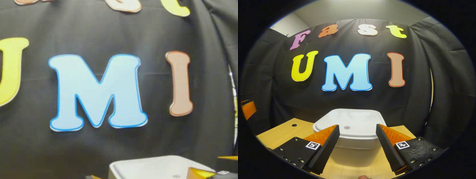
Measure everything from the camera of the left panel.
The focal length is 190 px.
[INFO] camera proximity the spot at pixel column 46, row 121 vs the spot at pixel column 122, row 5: the spot at pixel column 46, row 121
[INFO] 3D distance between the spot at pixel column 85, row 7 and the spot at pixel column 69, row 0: 0.09 metres
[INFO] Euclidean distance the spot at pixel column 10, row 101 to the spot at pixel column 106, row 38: 0.53 metres
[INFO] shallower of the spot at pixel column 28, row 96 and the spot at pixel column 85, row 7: the spot at pixel column 28, row 96
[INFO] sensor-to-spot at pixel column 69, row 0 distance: 0.82 metres
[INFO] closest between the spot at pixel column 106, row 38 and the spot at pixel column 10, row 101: the spot at pixel column 10, row 101
